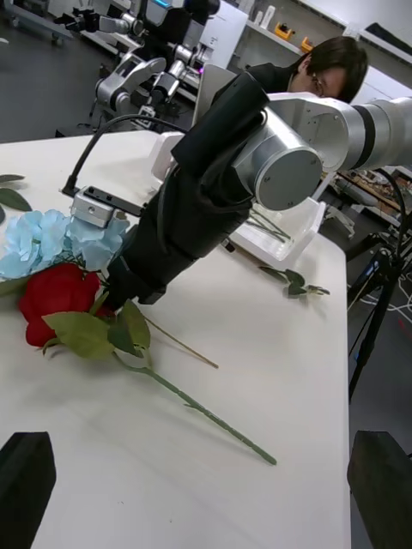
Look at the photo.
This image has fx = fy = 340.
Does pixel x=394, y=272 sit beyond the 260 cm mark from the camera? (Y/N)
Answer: N
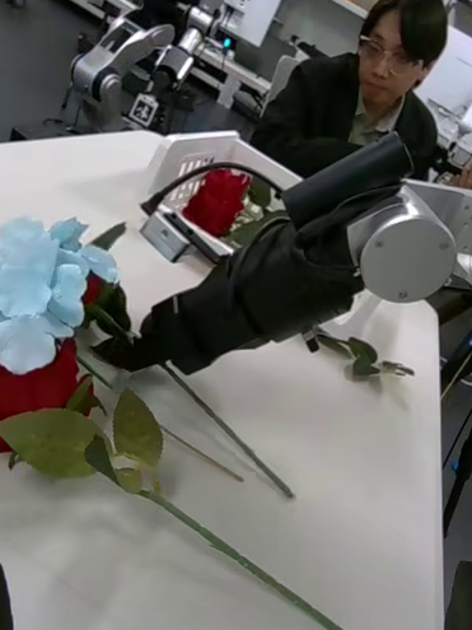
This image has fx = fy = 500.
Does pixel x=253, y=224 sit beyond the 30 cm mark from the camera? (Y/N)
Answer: Y
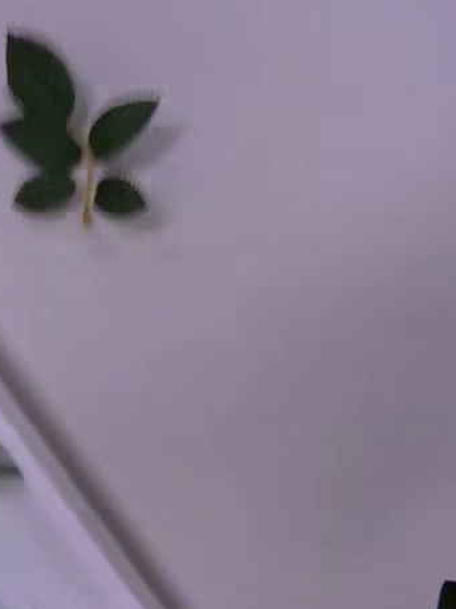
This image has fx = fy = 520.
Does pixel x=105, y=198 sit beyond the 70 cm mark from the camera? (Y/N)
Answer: N
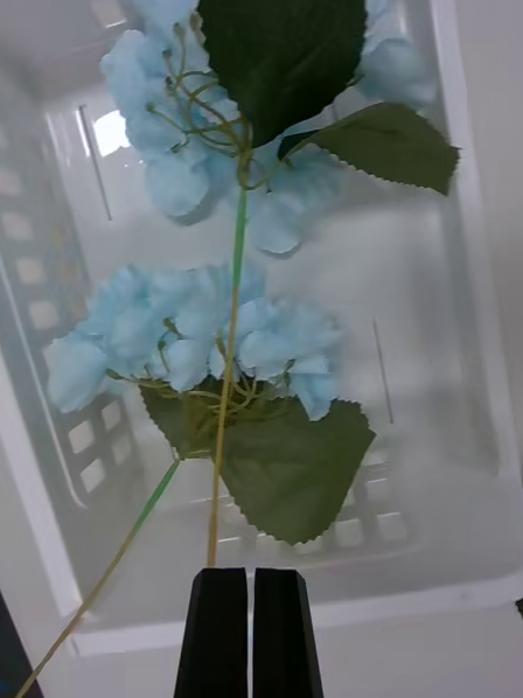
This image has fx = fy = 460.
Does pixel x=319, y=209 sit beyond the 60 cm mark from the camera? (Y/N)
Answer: N
